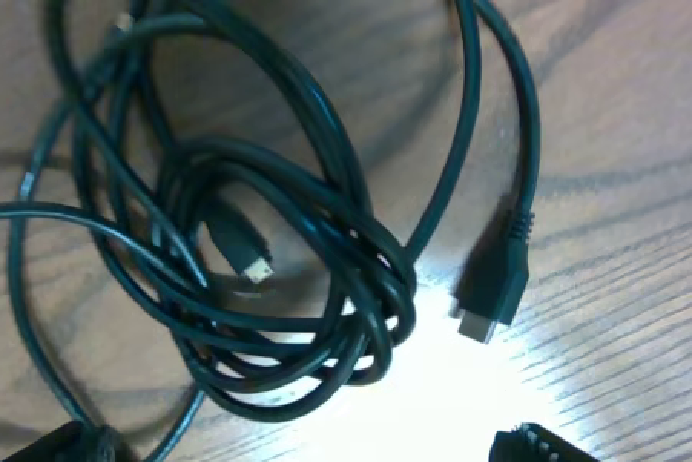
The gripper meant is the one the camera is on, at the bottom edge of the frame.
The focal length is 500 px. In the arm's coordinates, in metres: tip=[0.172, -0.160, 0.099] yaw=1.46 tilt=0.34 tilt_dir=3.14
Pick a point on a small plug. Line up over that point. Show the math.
Small plug: pixel (496, 273)
Where the gripper would land: (309, 351)
Error right in the picture ≈ 0.069 m
Error up in the picture ≈ 0.024 m
Picture right, in the arm's axes = (cos(yaw), sin(yaw)) = (cos(1.46), sin(1.46)) = (0.111, 0.994)
Picture up, in the arm's axes = (-sin(yaw), cos(yaw)) = (-0.994, 0.111)
Move = error right * picture right + error up * picture up = 0.069 * (0.111, 0.994) + 0.024 * (-0.994, 0.111) = (-0.016, 0.071) m
Goal = tip + move = (0.172, -0.160) + (-0.016, 0.071) = (0.156, -0.089) m
Distance to move = sqrt((-0.016)^2 + 0.071^2) = 0.073 m
Lined up before the move (within 0.02 m)? 0.073 >= 0.02, so no
